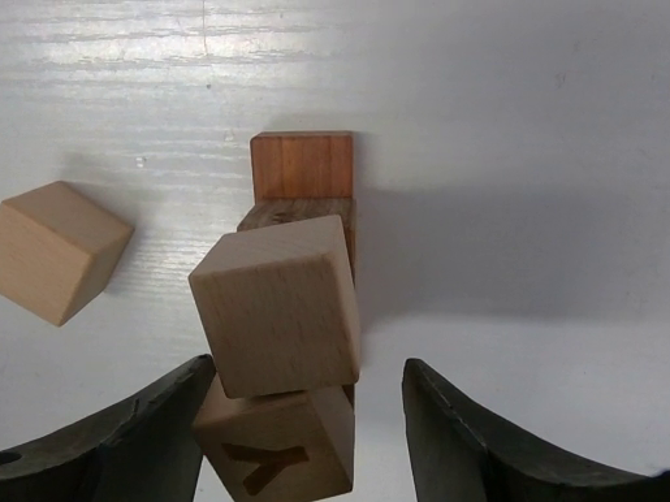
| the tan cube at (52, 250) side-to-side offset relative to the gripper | Left: 3 inches |
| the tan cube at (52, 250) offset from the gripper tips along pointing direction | 1 inch |
